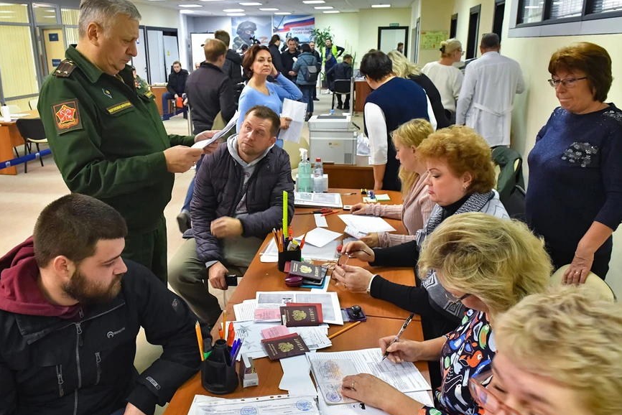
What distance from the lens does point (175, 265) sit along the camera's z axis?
2.66 m

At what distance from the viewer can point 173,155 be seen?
187cm

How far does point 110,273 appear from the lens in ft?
4.30

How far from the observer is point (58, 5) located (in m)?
10.7

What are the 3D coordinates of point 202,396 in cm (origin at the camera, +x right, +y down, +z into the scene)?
(-29, 51, 128)

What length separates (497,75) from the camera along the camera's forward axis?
459 cm

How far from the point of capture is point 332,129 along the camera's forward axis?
13.0ft

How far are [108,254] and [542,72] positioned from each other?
13.3 ft

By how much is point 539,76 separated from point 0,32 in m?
9.37

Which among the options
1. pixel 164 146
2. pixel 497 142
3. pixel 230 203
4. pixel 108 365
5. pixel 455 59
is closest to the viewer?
pixel 108 365

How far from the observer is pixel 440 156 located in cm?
186

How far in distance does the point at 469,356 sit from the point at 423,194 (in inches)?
47.4

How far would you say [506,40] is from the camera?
19.2ft

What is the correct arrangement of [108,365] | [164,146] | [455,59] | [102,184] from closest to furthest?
[108,365] < [102,184] < [164,146] < [455,59]

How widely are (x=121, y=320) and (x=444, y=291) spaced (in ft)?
3.37

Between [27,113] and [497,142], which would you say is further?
[27,113]

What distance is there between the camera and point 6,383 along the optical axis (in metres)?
1.24

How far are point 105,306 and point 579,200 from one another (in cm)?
202

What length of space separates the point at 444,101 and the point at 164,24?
13265mm

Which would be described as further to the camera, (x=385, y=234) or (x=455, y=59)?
(x=455, y=59)

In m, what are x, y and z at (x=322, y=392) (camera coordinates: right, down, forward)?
(0.03, 0.50, 1.30)

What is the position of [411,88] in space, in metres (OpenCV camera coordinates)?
(0.69, -0.82, 3.32)

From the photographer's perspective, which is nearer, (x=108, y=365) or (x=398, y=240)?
(x=108, y=365)
